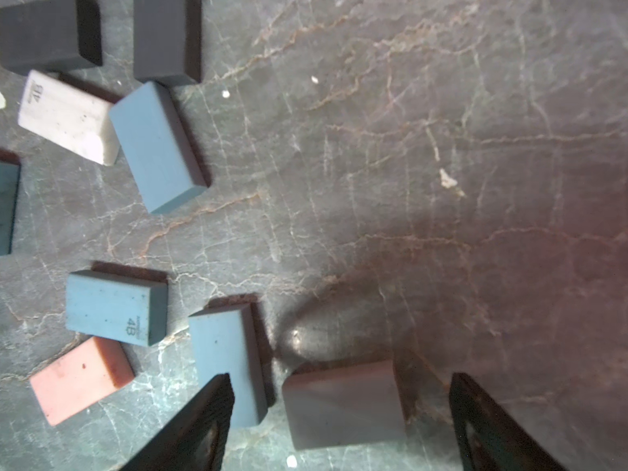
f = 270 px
Which way should the gripper drift, right or left, to steer clear of the salmon eraser @ [90, 372]?
Right.
Which half of the photo would a careless crop have to discard to lose the blue-grey eraser @ [144, 116], left or right?
Left.
